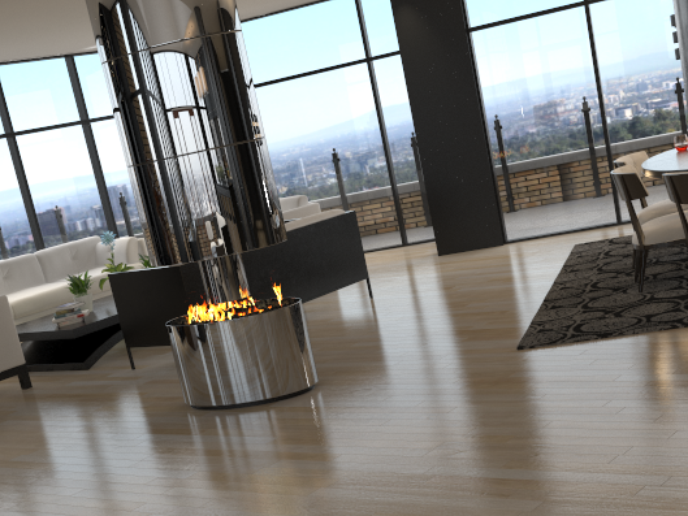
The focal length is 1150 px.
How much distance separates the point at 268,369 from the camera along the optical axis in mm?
6602

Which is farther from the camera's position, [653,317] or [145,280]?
[145,280]

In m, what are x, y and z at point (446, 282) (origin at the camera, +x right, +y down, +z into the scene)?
(0.86, 0.21, 9.69)

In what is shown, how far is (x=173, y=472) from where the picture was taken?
220 inches

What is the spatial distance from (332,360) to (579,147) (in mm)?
4496

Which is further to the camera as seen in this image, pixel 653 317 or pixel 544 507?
pixel 653 317

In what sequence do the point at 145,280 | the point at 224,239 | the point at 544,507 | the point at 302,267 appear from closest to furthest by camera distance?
the point at 544,507 < the point at 224,239 < the point at 145,280 < the point at 302,267

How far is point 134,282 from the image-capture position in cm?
844

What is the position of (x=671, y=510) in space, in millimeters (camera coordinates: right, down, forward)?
(1115, 855, 3845)

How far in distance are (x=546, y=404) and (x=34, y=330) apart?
5327 millimetres

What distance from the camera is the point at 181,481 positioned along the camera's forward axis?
5.41 metres

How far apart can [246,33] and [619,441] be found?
916 centimetres

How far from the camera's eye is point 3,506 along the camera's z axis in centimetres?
562

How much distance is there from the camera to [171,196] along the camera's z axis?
656 cm

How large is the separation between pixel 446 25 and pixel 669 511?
780cm

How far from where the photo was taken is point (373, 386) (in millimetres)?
6527

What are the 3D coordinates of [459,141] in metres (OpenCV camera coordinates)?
(1.10, -1.10, 11.17)

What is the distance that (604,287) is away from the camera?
26.1 ft

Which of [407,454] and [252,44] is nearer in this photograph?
[407,454]

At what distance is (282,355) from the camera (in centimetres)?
661

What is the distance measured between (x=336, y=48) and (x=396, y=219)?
193cm

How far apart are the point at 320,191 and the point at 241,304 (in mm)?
6421

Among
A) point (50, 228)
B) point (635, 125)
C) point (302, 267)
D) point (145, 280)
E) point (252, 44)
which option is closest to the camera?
point (145, 280)
